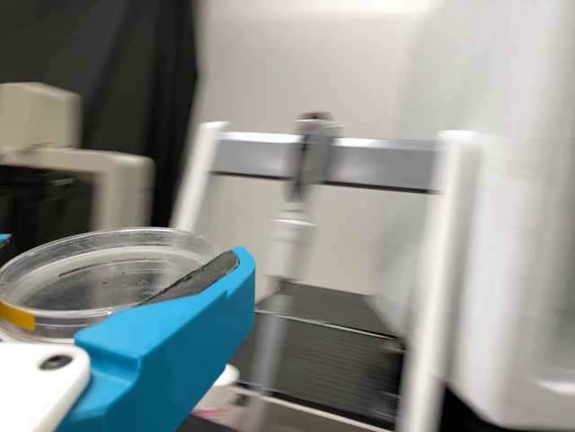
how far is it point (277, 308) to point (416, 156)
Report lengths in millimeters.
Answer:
Roughly 197 mm
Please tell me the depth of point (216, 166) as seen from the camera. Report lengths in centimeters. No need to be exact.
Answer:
Roughly 46 cm
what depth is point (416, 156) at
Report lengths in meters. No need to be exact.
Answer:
Roughly 0.38 m
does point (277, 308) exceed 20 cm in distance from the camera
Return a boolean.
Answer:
True
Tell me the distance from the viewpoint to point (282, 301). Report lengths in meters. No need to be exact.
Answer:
Roughly 0.40 m
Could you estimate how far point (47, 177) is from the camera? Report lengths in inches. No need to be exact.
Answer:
Roughly 18 in
